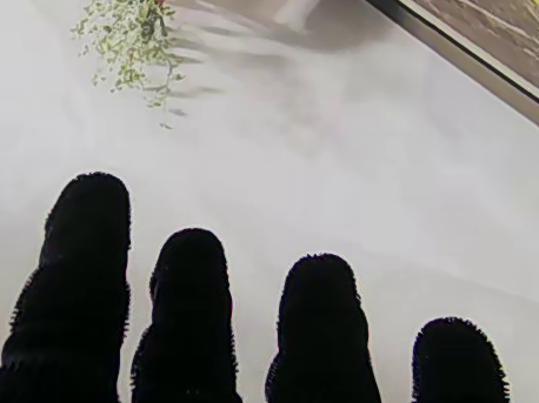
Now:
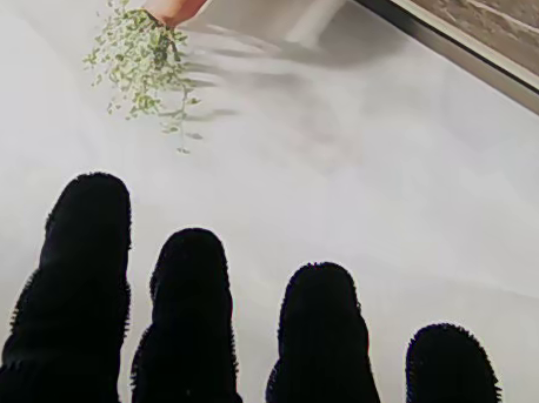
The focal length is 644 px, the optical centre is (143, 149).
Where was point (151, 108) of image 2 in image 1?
[135, 82]
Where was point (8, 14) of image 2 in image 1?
out of view
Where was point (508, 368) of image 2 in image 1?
hidden
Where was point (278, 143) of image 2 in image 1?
[259, 124]
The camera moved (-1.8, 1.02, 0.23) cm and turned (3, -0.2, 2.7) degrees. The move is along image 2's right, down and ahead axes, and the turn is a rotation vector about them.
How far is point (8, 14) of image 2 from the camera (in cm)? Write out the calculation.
Match in image 1: out of view, so can't triangulate
Depth by eye ≈ 98.3 cm
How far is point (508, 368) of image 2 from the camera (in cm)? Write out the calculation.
Match in image 1: hidden, so can't triangulate
Depth by eye ≈ 54.2 cm
